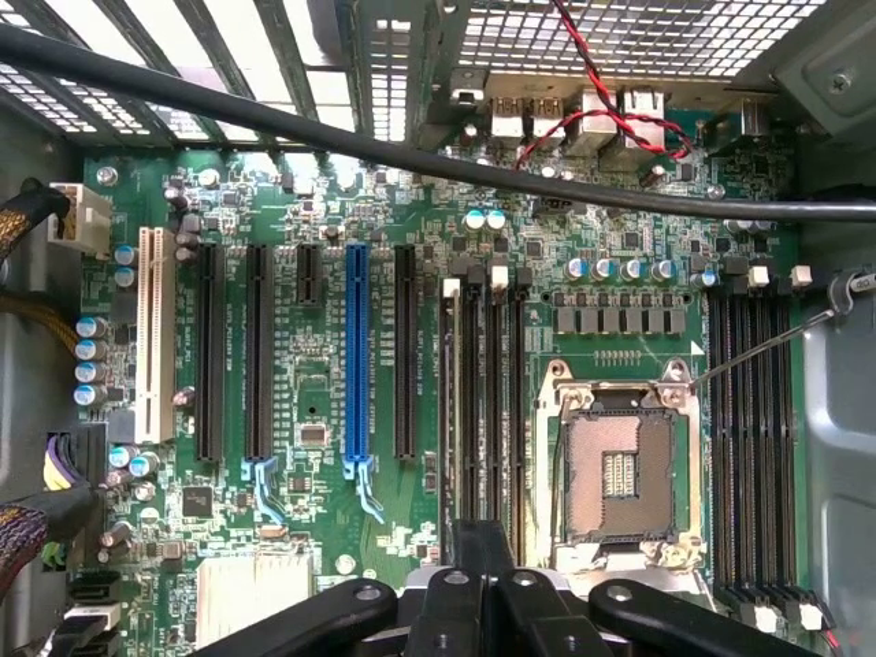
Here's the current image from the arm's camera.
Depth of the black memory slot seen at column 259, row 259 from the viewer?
0.224 meters.
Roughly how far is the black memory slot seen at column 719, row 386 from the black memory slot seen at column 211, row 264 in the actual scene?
0.228 meters.
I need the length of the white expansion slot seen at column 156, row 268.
0.085 meters.
